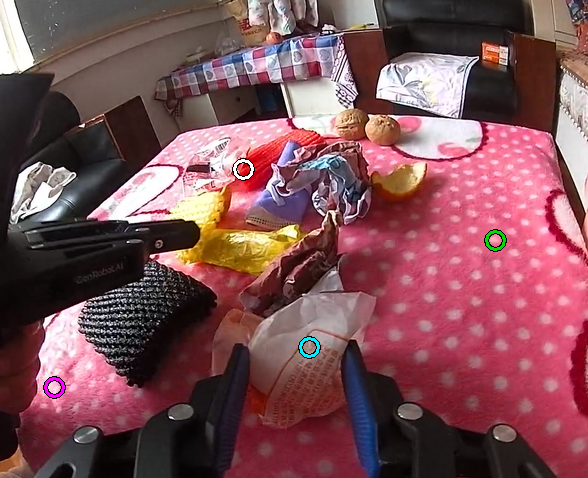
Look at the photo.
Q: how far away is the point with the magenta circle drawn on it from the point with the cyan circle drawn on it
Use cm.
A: Approximately 19.4 centimetres
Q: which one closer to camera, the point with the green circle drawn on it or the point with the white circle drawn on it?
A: The point with the green circle drawn on it
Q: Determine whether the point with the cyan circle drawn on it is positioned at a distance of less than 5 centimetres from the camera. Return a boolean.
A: False
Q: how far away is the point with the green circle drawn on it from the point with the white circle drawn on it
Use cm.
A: Approximately 23.2 centimetres
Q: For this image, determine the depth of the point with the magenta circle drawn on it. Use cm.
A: Approximately 16.5 centimetres
